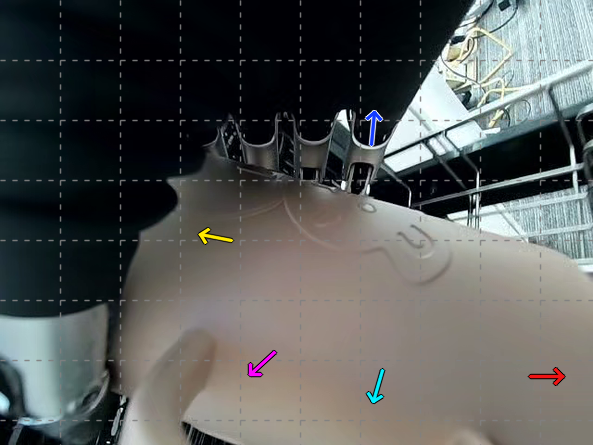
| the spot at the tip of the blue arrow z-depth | 8 centimeters |
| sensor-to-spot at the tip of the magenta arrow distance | 7 centimeters |
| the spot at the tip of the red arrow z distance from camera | 7 centimeters |
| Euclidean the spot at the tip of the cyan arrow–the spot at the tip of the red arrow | 4 centimeters |
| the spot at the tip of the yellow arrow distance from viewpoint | 8 centimeters |
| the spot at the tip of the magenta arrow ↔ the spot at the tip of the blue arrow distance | 7 centimeters |
